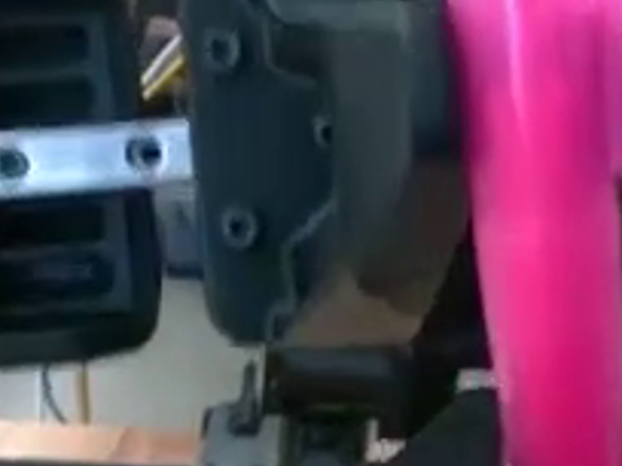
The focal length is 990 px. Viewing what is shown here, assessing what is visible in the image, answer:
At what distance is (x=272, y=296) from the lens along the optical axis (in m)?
0.14

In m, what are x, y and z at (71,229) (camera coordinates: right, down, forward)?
(-0.036, 0.000, 0.166)

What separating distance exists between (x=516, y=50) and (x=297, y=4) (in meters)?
0.06

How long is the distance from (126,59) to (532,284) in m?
0.10

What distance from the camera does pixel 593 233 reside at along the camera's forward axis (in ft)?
0.28

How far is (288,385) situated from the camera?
63.7 cm

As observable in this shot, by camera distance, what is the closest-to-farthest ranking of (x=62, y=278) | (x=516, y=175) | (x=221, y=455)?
(x=516, y=175)
(x=62, y=278)
(x=221, y=455)

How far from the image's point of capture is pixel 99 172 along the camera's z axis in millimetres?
159

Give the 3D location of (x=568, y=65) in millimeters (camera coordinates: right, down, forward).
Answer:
(21, -14, 78)

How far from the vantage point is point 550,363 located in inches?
3.48

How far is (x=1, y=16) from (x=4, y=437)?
59.4 centimetres

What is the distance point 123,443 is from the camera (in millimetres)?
707

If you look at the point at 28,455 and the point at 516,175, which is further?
the point at 28,455

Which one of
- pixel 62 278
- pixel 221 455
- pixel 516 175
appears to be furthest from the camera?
pixel 221 455

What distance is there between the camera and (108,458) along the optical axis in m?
0.68

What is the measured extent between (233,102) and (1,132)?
0.04 m

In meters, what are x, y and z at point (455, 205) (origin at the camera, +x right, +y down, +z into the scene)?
(0.014, -0.003, 0.096)

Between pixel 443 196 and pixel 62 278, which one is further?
pixel 62 278

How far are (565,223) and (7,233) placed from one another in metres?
0.11

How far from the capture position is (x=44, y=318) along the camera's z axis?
15.9 centimetres

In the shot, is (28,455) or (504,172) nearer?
(504,172)

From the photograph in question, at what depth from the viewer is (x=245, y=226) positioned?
141 millimetres

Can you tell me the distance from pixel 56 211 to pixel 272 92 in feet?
0.15
